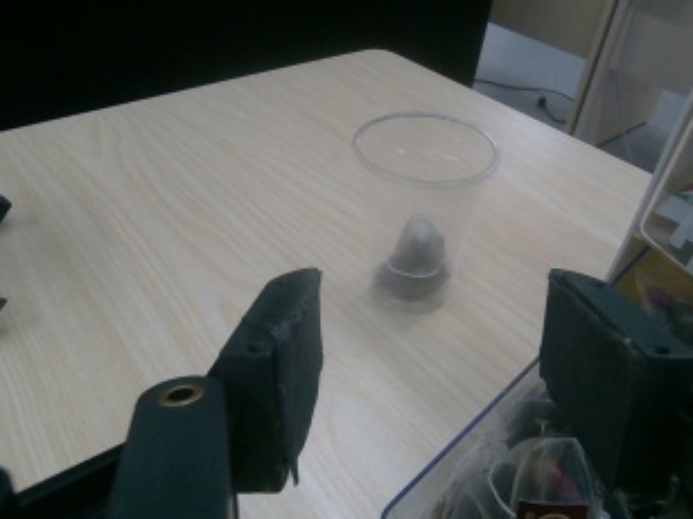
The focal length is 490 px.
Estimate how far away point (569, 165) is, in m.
0.423
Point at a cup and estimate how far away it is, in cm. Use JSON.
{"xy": [430, 156], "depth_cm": 26.6}
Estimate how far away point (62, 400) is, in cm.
22.8
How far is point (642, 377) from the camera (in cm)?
6.8
